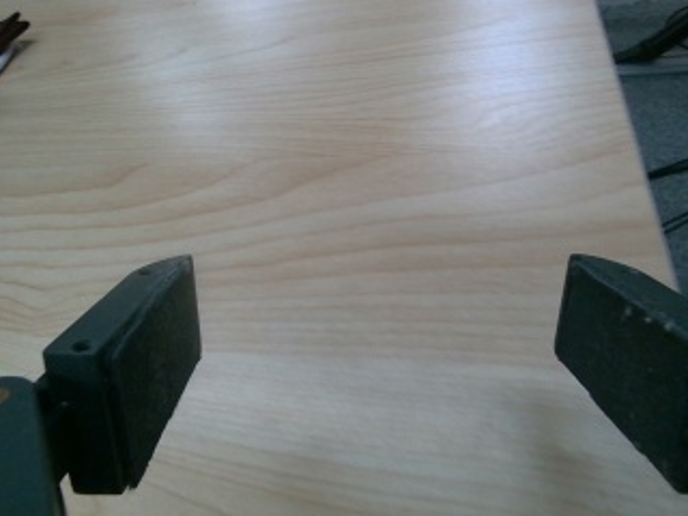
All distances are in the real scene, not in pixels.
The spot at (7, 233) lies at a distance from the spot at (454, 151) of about 192 mm.
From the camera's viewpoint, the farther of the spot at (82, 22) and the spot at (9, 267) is the spot at (82, 22).
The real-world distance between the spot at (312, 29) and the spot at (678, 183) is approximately 923 mm.
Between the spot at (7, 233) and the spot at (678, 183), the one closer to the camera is the spot at (7, 233).
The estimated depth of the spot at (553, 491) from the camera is 109 mm.
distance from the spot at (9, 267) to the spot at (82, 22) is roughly 215 mm
